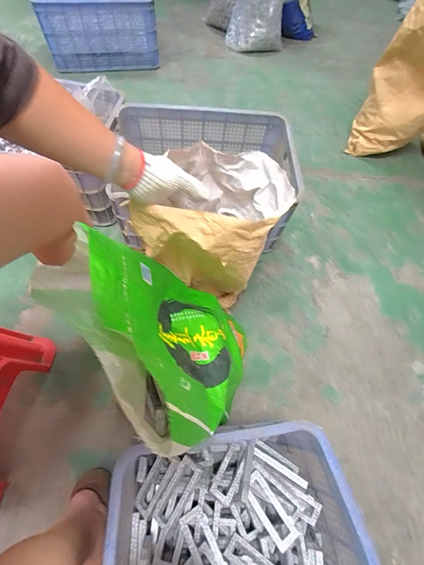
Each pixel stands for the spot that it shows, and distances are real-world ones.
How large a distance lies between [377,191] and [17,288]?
133.1 cm

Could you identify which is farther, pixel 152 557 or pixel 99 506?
pixel 99 506

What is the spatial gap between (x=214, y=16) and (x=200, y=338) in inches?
76.41

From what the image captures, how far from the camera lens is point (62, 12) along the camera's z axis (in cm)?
120.6

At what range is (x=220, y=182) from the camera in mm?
626

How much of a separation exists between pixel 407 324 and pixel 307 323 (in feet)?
1.015

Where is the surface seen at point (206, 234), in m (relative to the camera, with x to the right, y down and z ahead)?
(-0.009, -0.082, 0.485)

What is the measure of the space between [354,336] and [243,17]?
168.2 centimetres

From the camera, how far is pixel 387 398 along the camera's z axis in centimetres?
81.7

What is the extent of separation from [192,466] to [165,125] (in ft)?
2.981

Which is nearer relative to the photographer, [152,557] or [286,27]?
[152,557]

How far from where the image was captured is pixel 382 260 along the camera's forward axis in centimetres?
101.4

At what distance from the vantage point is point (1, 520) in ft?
2.132

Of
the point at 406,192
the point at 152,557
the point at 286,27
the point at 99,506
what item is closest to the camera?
the point at 152,557

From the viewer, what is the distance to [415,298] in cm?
94.3

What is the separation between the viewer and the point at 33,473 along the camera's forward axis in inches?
27.19

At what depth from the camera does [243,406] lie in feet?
2.594

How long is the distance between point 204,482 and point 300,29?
2.141m

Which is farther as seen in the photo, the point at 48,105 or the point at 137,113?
the point at 137,113

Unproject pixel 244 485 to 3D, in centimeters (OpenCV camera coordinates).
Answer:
(5.9, 36.5, 55.5)

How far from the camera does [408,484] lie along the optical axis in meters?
0.736

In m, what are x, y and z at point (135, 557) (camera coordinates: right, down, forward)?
(-0.130, 0.463, 0.528)

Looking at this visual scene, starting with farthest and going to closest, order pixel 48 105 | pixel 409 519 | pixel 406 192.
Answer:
1. pixel 406 192
2. pixel 409 519
3. pixel 48 105
